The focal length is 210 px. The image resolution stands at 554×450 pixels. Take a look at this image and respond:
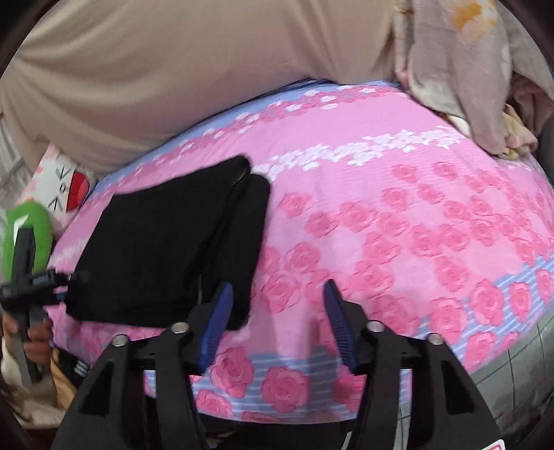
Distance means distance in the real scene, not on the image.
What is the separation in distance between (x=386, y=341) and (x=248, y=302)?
4.58 inches

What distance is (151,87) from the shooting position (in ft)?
1.336

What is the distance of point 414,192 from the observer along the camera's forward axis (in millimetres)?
190

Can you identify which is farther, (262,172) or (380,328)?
(262,172)

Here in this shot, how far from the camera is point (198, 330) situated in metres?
0.076

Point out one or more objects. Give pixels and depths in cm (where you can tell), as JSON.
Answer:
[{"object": "green cushion", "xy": [43, 231]}, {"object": "pants", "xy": [166, 242]}, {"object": "bed", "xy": [398, 208], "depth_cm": 18.4}, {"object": "crumpled floral blanket", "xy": [467, 62]}, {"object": "beige cover", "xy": [173, 69], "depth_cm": 38.4}, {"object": "cartoon-face pillow", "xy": [66, 183]}]

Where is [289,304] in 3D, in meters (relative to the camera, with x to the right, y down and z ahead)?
(0.009, 0.055, 0.156)

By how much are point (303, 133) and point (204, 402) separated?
0.397 meters

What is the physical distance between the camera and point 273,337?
142 mm

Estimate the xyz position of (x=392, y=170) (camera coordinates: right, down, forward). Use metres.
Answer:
(0.137, -0.074, 0.223)

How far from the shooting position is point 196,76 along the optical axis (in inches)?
16.51

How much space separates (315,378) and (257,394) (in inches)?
1.65

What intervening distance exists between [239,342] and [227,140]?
424 mm

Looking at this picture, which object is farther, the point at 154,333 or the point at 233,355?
the point at 154,333

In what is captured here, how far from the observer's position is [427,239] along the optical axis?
0.495 ft

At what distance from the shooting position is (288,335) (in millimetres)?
139

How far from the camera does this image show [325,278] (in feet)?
0.532

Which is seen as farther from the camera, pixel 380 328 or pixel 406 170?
pixel 406 170
